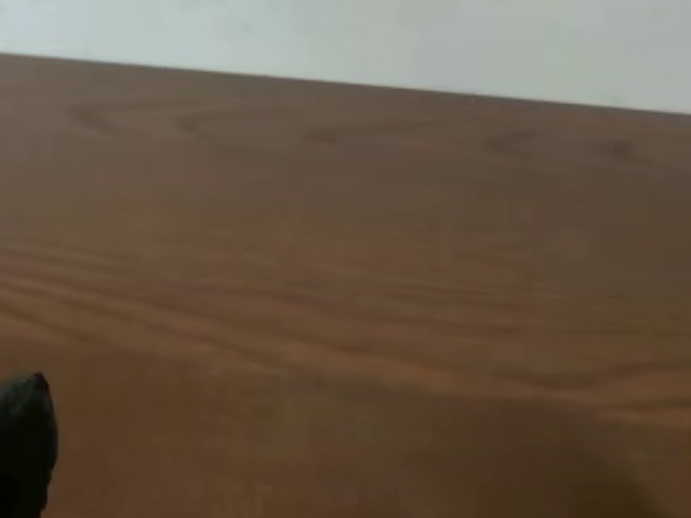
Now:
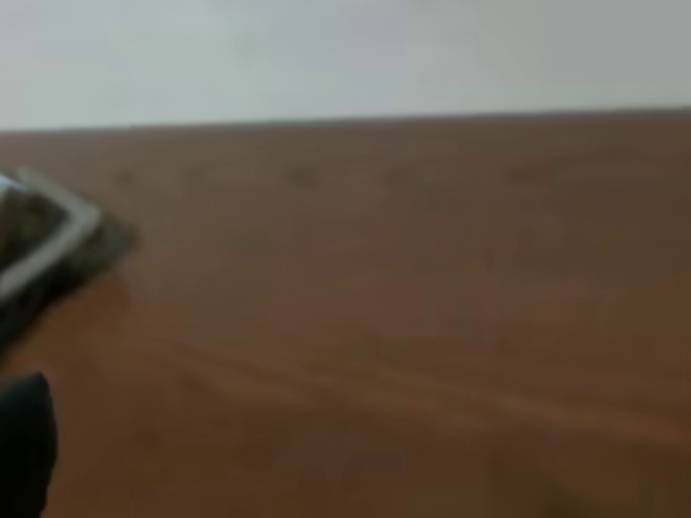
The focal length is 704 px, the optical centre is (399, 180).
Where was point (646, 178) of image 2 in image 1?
[450, 153]
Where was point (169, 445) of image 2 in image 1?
out of view
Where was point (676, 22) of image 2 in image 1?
[494, 12]
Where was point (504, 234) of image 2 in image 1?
[304, 191]
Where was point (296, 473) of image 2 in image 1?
hidden
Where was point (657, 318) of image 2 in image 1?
[444, 279]
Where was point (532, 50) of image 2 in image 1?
[355, 19]
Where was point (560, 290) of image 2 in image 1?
[353, 248]
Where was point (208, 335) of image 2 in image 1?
out of view
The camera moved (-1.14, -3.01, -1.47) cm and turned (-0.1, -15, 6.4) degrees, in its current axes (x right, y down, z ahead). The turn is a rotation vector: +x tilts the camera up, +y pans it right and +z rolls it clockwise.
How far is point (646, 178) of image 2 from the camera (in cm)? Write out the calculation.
Match in image 1: (450, 153)
Lens distortion: small
Without the rotation = (450, 153) rotated by (0.1, 15, -6.4) degrees = (639, 134)
Parallax in y = 134 - 178 = -44 px
Pixels from centre = 134 - 180 = -46 px
Depth = (focal length * move down - pixels from centre * move ahead) / parallax = (704 * (-3.01) - (-46) * (-1.47)) / (-44) = (-2119.04 - 67.62) / (-44) = -2186.66 / (-44) = 49.7 cm
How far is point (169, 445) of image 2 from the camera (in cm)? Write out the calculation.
Match in image 1: out of view, so can't triangulate
Estimated depth ~ 37.4 cm
